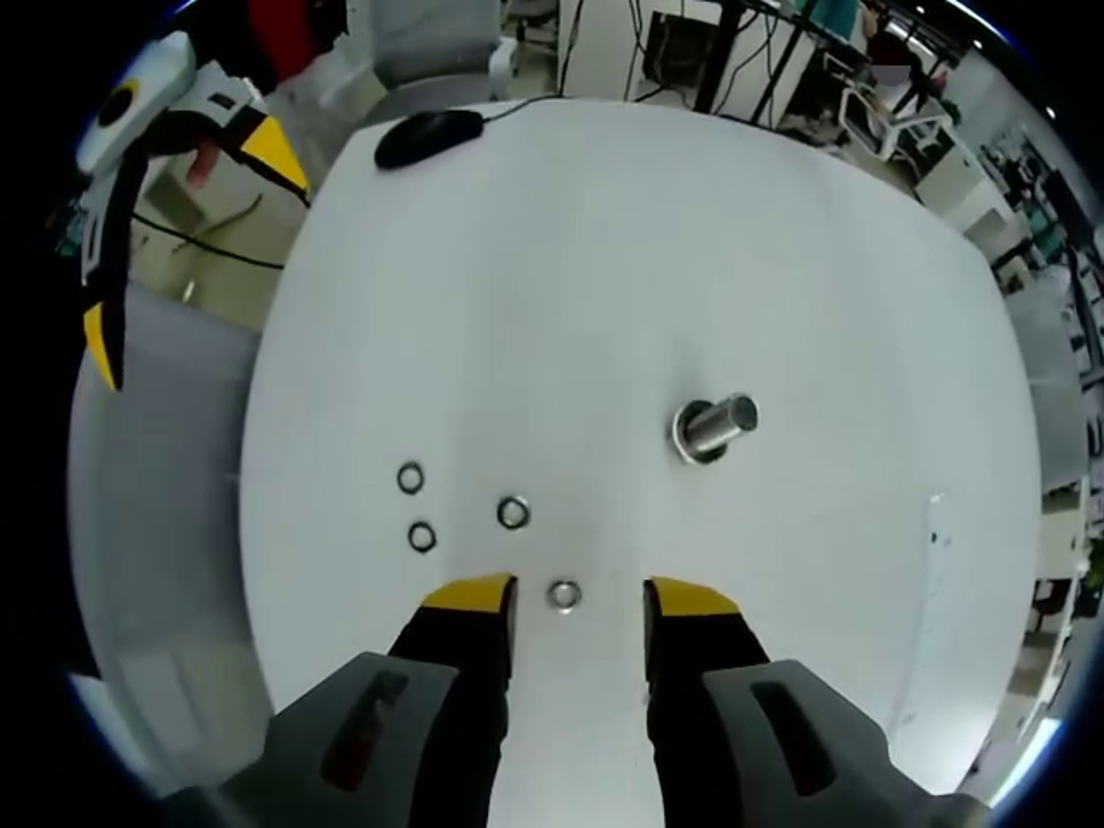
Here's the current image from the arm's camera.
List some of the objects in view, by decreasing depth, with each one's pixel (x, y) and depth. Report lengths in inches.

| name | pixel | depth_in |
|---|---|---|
| black computer mouse | [416, 138] | 9.5 |
| metal bolt | [409, 478] | 7.9 |
| metal bolt | [514, 513] | 7.8 |
| small metal ring | [682, 418] | 7.7 |
| metal bolt | [564, 595] | 7.4 |
| metal bolt | [702, 430] | 6.8 |

